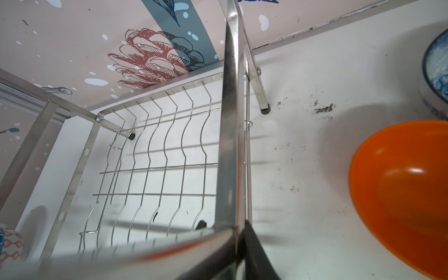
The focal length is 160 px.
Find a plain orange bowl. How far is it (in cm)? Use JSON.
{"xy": [400, 193], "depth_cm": 15.2}
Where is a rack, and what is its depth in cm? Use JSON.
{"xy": [227, 121], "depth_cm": 10.2}
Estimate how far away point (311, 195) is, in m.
0.194
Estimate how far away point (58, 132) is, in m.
0.585
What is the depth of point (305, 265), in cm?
17.3
